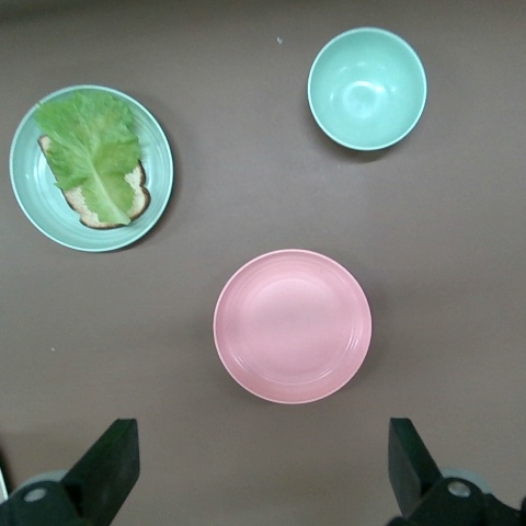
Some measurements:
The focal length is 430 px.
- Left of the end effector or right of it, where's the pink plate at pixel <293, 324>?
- Right.
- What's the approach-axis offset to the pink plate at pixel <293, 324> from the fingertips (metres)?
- 0.387 m.
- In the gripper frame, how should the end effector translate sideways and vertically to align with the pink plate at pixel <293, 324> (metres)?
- Right by 0.012 m, then down by 0.046 m.
